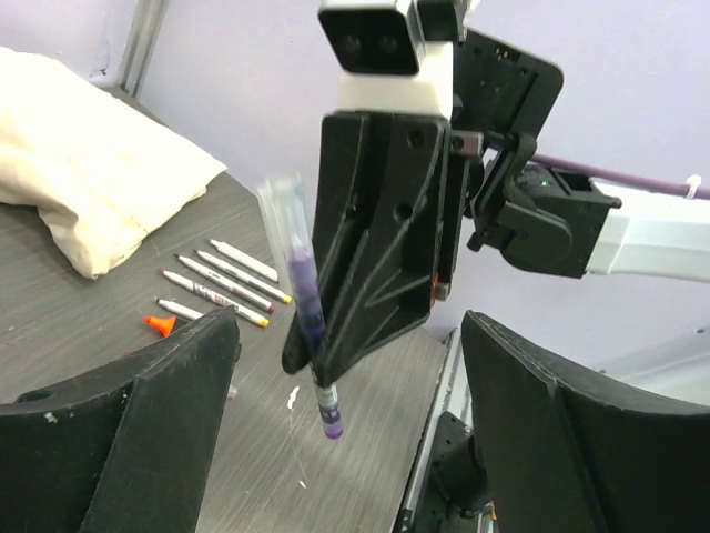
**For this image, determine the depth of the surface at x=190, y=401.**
0.10 m.

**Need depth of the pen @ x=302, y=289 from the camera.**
0.16 m.

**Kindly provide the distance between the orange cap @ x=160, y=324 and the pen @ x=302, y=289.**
0.32 m.

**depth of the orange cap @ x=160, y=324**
0.42 m.

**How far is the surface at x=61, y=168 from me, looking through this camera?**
0.43 m.

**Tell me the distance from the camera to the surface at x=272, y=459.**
0.40 m.

